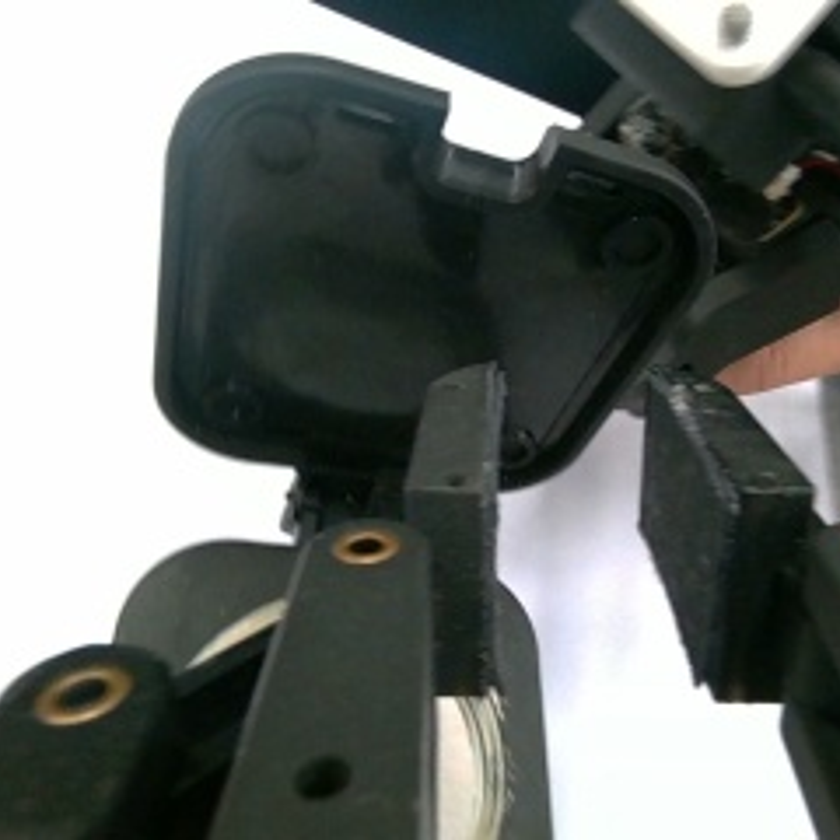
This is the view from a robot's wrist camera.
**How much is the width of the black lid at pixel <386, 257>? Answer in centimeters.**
7.0 centimetres

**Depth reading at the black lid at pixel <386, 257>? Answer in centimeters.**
10.6 centimetres

